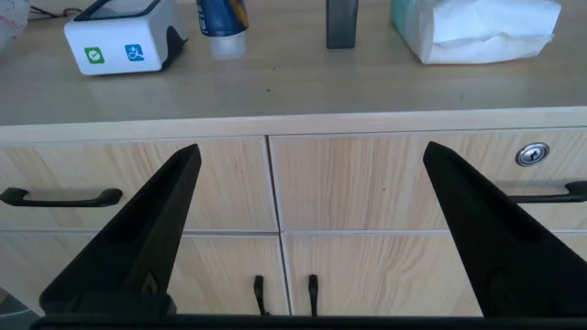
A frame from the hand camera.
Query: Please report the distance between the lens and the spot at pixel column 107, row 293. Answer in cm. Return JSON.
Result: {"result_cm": 6.1}
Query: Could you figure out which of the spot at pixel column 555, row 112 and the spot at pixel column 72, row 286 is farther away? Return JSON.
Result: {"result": "spot at pixel column 555, row 112"}
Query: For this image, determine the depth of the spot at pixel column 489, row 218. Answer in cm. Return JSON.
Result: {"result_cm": 8.3}
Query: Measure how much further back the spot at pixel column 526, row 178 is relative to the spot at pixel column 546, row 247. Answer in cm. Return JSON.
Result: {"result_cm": 27.7}
